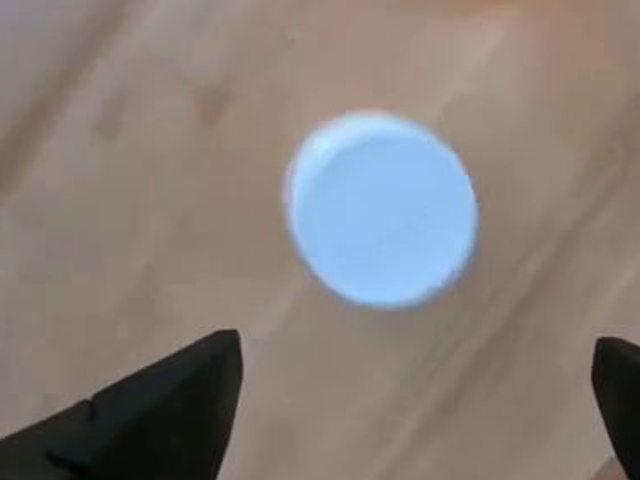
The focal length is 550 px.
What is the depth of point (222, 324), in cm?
17.8
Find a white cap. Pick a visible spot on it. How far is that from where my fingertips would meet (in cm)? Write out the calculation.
Where the fingertips would meet: at (427, 364), depth ≈ 11.0 cm
White cap: at (382, 206), depth ≈ 10.5 cm
Ahead = object depth − fingertip depth = 10.5 − 11.0 = -0.5 cm
Right of the fingertips ≈ -0.9 cm
Down from the fingertips ≈ -3.1 cm
Distance = √(ahead² + right² + down²) = √((-0.5)² + (-0.9)² + (-3.1)²) = 3.3 cm
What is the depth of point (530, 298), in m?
0.191
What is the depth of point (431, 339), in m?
0.189
